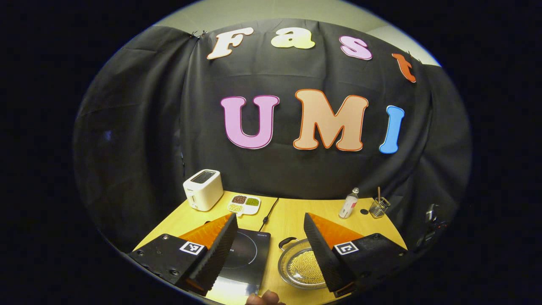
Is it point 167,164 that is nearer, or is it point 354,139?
point 354,139

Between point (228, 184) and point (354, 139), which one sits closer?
point (354, 139)

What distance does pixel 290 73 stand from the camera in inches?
20.24

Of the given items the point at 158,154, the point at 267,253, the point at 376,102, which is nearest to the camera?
the point at 267,253

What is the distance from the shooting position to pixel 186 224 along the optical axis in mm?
438

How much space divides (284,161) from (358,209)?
51.9 centimetres

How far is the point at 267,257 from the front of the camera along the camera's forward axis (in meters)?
0.339

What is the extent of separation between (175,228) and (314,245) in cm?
60.3

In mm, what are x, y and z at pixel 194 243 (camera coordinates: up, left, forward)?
(-76, 58, 68)

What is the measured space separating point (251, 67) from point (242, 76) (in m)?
0.067

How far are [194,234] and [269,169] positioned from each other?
604 millimetres

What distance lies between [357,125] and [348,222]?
20.51 inches

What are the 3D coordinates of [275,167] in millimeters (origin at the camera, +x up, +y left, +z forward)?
(-72, -20, 677)

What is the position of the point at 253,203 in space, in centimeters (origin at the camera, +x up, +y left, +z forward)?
(-28.3, 8.8, 64.9)

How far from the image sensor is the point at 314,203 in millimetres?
673

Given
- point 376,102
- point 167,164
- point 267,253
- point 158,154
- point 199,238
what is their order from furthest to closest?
point 167,164
point 158,154
point 376,102
point 267,253
point 199,238

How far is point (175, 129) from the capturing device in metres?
0.660

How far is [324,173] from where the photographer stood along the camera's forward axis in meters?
0.648

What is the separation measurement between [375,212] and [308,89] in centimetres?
75.3

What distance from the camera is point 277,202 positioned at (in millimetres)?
685

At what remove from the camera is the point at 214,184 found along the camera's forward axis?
0.621 metres

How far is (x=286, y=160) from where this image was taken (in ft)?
2.141

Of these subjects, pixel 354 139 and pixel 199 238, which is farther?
pixel 354 139
